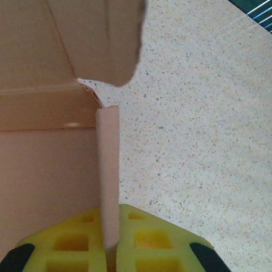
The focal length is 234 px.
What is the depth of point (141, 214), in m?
0.081
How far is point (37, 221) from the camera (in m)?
0.147
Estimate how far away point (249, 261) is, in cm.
34.5
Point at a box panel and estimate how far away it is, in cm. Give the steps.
Location: (108, 165)
Endpoints: (107, 108), (111, 248)
Size in the image = sqrt((111 - 107)^2 + (248 - 108)^2) = 140 px
Real size: about 3.9 cm
Distance from the camera = focal length * real size / size in the image = 234 * 3.9 / 140 = 6.5 cm
